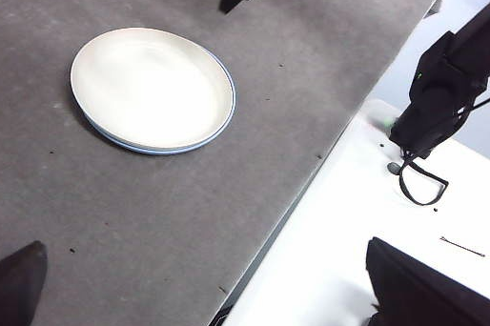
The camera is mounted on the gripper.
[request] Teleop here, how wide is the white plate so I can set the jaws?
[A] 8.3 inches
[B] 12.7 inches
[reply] A
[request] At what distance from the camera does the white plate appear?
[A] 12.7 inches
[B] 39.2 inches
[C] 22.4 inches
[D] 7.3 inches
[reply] C
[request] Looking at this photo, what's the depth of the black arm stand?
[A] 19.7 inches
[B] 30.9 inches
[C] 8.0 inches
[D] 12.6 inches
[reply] A
